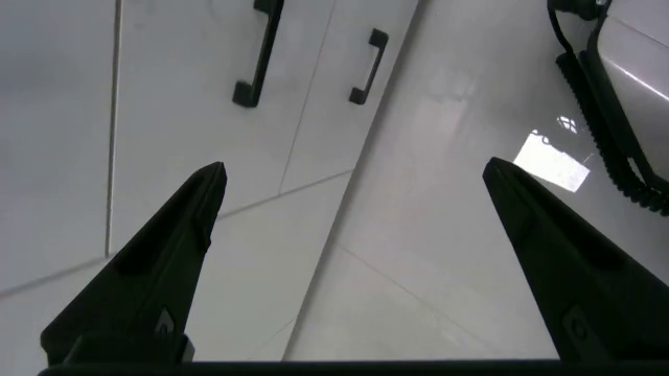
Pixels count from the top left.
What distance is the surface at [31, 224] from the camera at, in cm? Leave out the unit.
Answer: 22.3
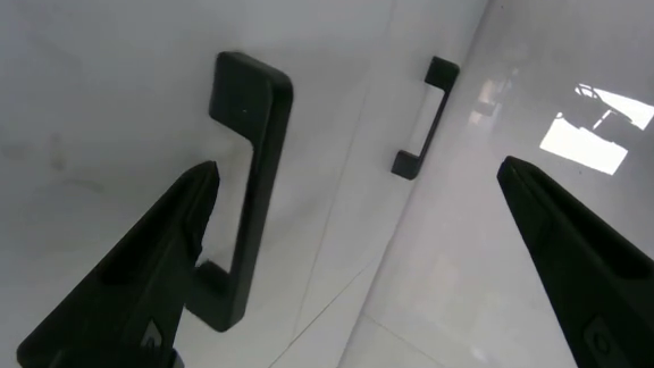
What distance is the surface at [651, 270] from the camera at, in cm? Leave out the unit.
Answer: 8.3
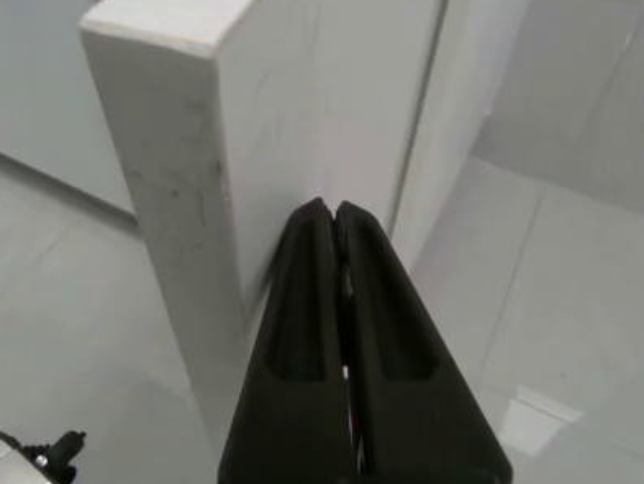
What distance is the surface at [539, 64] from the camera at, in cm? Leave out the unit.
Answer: 93.3
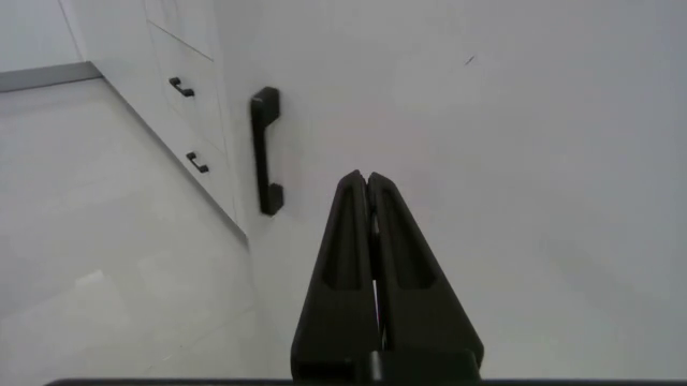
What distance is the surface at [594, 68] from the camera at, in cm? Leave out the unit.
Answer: 20.1
